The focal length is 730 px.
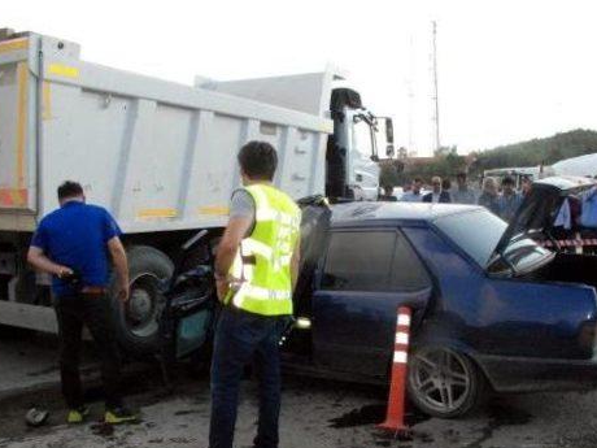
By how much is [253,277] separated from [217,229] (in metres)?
3.83

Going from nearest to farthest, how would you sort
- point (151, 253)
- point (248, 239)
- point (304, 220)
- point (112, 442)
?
1. point (248, 239)
2. point (112, 442)
3. point (304, 220)
4. point (151, 253)

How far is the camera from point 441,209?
538cm

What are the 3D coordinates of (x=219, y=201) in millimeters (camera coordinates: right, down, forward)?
(-805, -226, 7494)

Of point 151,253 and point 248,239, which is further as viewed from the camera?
point 151,253

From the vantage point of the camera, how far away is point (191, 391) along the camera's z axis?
5.58m

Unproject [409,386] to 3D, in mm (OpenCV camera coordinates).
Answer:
(740, 1082, 4840)

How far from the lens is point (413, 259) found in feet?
16.1

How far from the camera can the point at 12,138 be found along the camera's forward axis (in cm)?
567

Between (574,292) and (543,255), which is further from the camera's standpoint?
(543,255)

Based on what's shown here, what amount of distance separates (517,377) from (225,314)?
1924mm

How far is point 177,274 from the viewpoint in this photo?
16.7ft

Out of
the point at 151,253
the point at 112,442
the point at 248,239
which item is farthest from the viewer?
the point at 151,253

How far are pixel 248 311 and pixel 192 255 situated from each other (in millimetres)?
2279

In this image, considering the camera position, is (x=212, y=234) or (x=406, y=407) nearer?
(x=406, y=407)

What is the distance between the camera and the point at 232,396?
3.83 metres

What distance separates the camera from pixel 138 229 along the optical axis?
6.51 m

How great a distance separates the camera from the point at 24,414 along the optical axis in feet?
16.9

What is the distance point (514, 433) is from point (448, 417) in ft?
1.43

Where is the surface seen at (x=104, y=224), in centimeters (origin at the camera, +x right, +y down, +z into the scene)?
(-131, 0, 493)

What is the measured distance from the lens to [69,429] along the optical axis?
4782 millimetres

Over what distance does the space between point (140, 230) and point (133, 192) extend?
0.35 m

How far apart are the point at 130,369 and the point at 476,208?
332 centimetres
